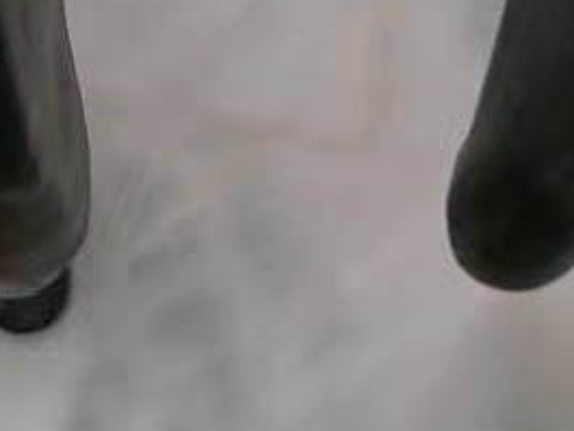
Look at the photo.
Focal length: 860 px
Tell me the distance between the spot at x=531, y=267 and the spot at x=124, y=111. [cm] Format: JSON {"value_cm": 55.9}
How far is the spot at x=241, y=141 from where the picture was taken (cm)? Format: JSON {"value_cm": 63.9}
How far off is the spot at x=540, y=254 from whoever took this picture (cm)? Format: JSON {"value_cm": 9.2}
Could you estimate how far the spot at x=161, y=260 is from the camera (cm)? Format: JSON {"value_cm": 60.9}
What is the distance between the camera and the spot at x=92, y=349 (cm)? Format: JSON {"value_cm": 58.6}
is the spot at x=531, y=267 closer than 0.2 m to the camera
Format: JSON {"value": true}
